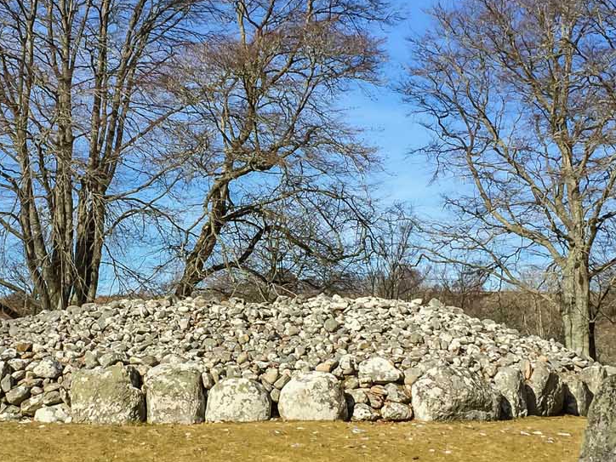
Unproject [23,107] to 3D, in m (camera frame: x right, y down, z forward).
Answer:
(-5.88, -2.56, 18.71)

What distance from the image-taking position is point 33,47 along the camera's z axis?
19658 mm

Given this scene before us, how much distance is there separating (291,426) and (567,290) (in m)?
12.3

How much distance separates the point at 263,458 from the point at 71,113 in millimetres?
10529

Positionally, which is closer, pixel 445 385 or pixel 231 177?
pixel 445 385

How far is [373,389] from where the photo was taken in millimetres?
13071

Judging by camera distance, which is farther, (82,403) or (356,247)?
(356,247)

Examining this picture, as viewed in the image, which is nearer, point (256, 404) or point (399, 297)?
point (256, 404)

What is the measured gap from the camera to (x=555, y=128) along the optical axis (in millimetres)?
22355

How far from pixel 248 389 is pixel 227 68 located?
8.34 metres

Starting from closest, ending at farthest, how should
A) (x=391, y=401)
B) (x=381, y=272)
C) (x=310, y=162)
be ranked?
(x=391, y=401) < (x=310, y=162) < (x=381, y=272)

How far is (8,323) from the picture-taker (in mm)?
15530

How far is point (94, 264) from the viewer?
2006 centimetres

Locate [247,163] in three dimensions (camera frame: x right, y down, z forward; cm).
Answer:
(-125, -136, 1881)

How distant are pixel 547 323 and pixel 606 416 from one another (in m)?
26.8

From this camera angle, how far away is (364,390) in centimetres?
1305

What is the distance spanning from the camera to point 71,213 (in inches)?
770

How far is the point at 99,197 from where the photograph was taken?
18.4 metres

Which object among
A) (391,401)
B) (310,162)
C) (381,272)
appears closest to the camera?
(391,401)

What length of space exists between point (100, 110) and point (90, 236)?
2.79 metres

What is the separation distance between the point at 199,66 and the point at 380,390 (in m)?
8.84

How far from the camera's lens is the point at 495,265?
2338 cm

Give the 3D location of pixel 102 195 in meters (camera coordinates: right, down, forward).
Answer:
(-4.16, -0.73, 18.46)
